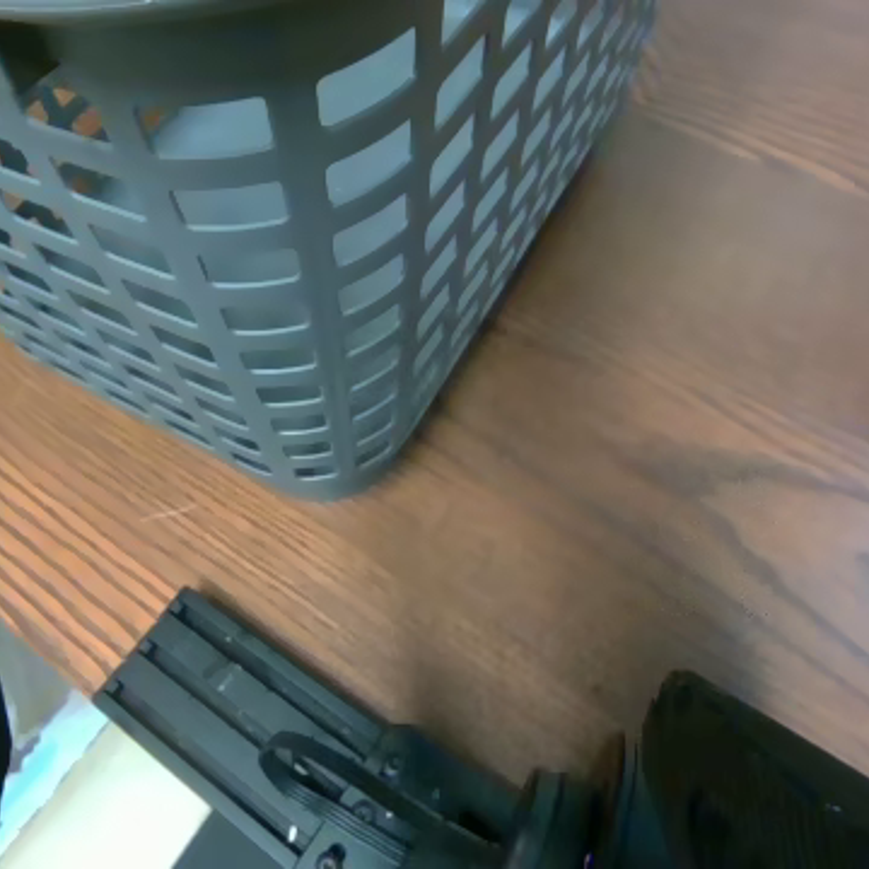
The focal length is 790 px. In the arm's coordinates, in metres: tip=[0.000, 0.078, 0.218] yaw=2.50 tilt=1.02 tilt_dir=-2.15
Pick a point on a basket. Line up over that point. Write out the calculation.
Basket: pixel (225, 189)
Where the gripper would land: (383, 855)
Offset right in the picture ≈ -0.022 m
Offset up in the picture ≈ 0.117 m
Picture right, in the arm's axes = (cos(yaw), sin(yaw)) = (cos(2.50), sin(2.50)) = (-0.801, 0.598)
Picture up, in the arm's axes = (-sin(yaw), cos(yaw)) = (-0.598, -0.801)
Move = offset right × picture right + offset up × picture up = -0.022 × (-0.801, 0.598) + 0.117 × (-0.598, -0.801) = (-0.052, -0.107) m
Goal = tip + move = (0.000, 0.078) + (-0.052, -0.107) = (-0.052, -0.029) m
Distance to move = √((-0.052)² + (-0.107)²) = 0.119 m
Lined up before the move (within 0.02 m)? 0.119 ≥ 0.02, so no
